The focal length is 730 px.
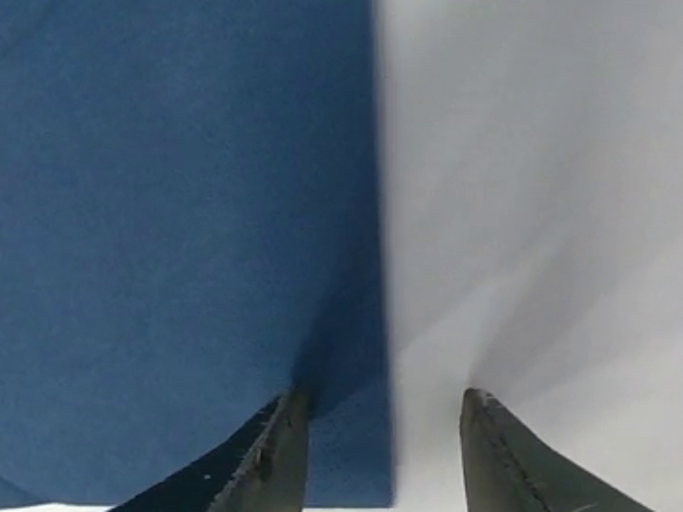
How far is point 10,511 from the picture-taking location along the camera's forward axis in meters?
0.179

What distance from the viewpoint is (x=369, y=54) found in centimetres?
12.5

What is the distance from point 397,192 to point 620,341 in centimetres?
5.3

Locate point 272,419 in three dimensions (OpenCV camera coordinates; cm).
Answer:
(-1.2, 2.8, 12.2)

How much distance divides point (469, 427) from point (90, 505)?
100 millimetres

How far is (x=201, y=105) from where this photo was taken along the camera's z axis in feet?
0.434

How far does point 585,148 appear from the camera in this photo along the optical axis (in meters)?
0.126

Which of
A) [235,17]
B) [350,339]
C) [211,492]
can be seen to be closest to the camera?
[211,492]

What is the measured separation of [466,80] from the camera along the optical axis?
125 mm

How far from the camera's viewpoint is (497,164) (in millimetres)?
130

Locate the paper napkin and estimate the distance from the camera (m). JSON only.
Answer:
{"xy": [64, 149], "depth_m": 0.139}

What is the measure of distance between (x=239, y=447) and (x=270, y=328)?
0.043 m

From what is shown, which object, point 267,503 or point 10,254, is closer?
point 267,503

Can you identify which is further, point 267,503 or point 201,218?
point 201,218

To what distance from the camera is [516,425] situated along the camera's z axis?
0.388 ft

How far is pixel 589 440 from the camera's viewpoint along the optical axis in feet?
0.490

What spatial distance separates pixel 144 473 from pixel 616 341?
110mm

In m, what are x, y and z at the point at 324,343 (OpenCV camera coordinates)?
(-0.003, 0.018, 0.148)
